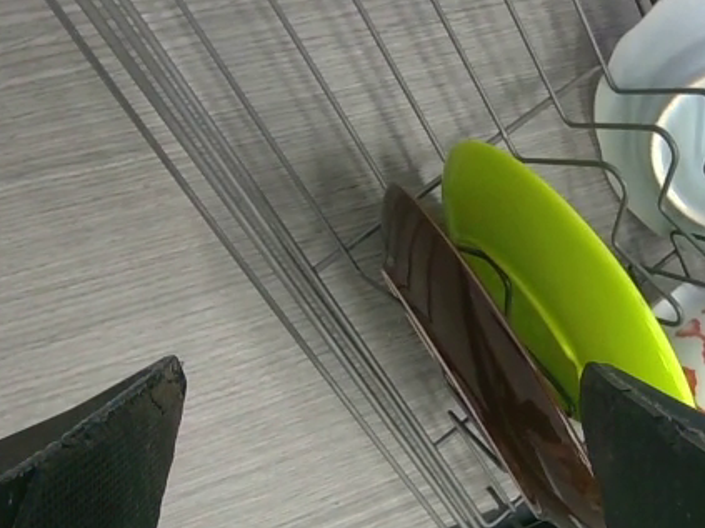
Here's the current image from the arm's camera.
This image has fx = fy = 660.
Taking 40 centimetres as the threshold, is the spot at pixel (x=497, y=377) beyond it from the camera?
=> no
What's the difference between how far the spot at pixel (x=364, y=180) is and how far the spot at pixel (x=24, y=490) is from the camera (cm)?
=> Roughly 21.4 centimetres farther from the camera.
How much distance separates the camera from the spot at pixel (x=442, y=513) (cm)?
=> The camera is 34.6 centimetres from the spot at pixel (x=442, y=513).
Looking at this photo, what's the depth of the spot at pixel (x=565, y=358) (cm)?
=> Around 21.2 centimetres.
